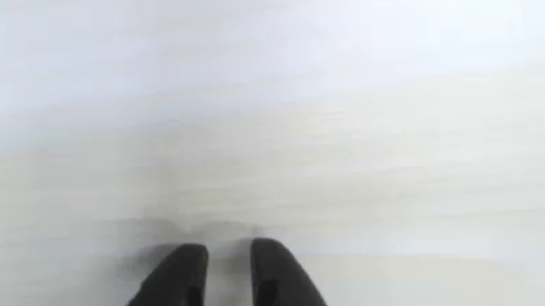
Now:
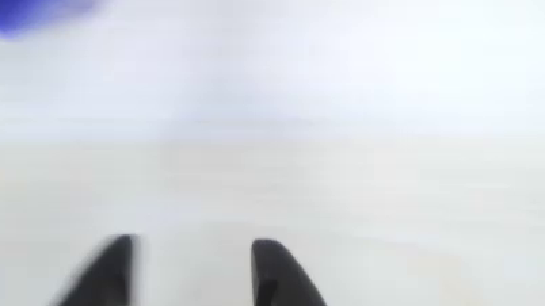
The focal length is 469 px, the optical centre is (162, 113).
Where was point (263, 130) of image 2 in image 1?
[184, 31]
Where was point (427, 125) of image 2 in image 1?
out of view
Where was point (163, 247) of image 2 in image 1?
[70, 216]
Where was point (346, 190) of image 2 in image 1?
[310, 96]
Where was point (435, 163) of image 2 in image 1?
[430, 37]
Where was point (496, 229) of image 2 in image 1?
[524, 117]
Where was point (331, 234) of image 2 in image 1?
[297, 161]
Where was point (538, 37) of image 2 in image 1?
out of view
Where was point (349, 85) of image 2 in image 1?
out of view
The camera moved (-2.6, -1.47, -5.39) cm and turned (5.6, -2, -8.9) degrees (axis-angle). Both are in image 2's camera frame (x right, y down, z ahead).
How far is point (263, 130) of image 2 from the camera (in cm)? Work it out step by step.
Same point in image 1: (184, 31)
Lens distortion: small
With the camera's turn undone = (184, 31) rotated by (-5.6, 2, 8.9) degrees = (209, 83)
Parallax in x = 209 − 263 = -54 px
Pixels from centre = 209 − 162 = 47 px
Depth = (focal length × move right − pixels from centre × move ahead) / parallax = (469 × (-2.6) − 47 × (-5.39)) / (-54) = (-1219.4 − (-253.33)) / (-54) = -966.07 / (-54) = 17.9 cm
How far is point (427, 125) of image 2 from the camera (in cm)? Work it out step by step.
Same point in image 1: out of view, so can't triangulate
Estimated depth ≈ 17.2 cm
